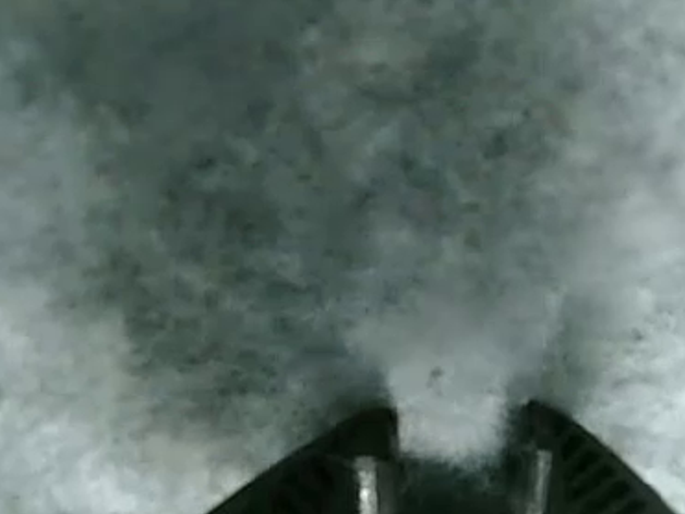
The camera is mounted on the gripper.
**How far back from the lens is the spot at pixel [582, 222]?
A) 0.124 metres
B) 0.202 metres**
A

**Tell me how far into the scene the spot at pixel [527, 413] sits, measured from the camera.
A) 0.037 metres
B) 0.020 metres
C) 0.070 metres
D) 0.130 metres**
D

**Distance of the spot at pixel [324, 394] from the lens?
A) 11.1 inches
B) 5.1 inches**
B

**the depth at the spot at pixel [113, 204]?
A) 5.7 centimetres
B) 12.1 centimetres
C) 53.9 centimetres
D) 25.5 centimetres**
B

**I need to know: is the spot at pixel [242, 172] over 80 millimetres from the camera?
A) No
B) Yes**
B

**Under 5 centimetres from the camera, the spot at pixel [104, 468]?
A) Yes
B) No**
B

